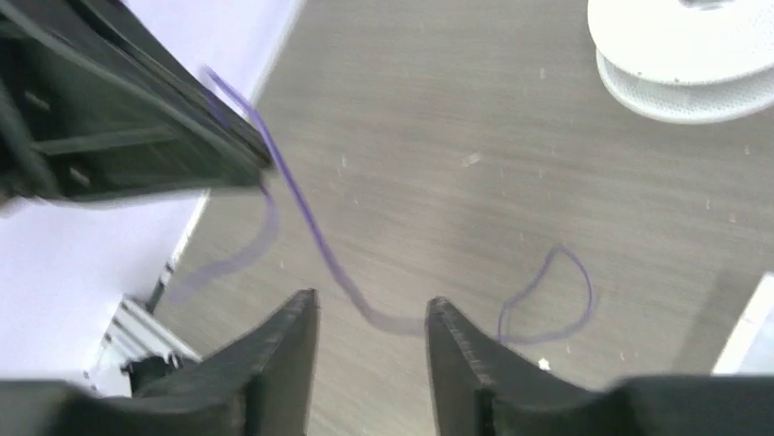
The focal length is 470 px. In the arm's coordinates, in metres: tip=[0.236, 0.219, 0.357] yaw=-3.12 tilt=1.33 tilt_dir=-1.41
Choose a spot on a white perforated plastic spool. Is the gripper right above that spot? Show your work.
White perforated plastic spool: pixel (716, 103)
Where the gripper would land: (571, 399)
Gap right in the picture: about 0.171 m
Gap up in the picture: about 0.246 m
Picture right, in the arm's axes = (cos(yaw), sin(yaw)) = (cos(-3.12), sin(-3.12)) = (-1.000, -0.022)
Picture up, in the arm's axes = (-sin(yaw), cos(yaw)) = (0.022, -1.000)
Move = gap right * picture right + gap up * picture up = 0.171 * (-1.000, -0.022) + 0.246 * (0.022, -1.000) = (-0.166, -0.250) m
New position = tip + move = (0.236, 0.219) + (-0.166, -0.250) = (0.070, -0.031) m
Length of the move = sqrt((-0.166)^2 + (-0.250)^2) = 0.300 m
Lined up (within 0.02 m)? 0.300 >= 0.02, so no
